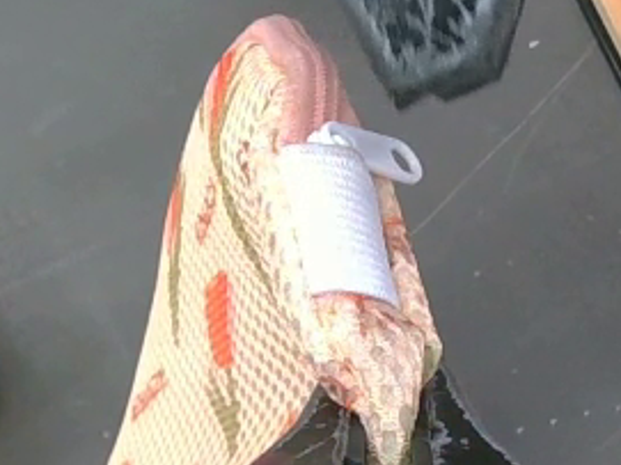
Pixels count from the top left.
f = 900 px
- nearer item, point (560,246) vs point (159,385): point (159,385)
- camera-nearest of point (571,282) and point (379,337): point (379,337)
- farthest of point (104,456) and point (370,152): point (104,456)
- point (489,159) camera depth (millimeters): 423
